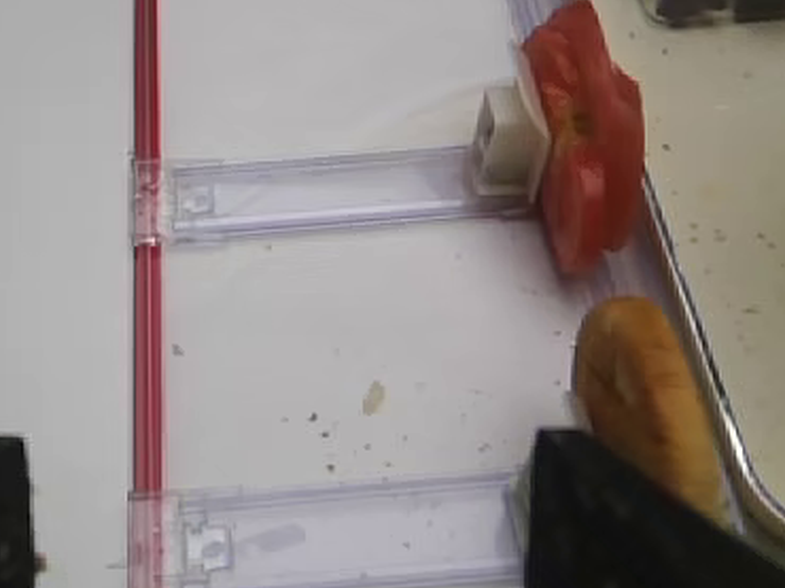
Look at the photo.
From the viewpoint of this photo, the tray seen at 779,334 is 342mm away.
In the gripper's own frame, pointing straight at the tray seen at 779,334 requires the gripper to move down.
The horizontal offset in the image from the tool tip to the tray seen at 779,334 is 166mm right.
